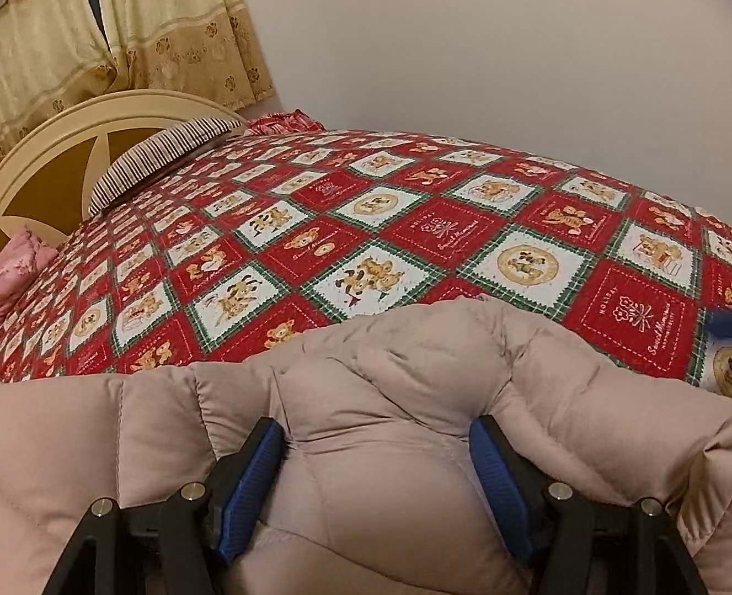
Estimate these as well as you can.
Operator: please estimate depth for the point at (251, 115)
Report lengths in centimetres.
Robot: 148.9
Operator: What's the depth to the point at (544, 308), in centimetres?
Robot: 24.0
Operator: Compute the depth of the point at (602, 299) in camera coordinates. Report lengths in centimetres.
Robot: 22.9
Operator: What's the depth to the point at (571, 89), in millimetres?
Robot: 898
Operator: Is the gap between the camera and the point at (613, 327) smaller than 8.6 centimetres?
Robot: no
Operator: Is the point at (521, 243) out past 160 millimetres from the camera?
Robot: yes
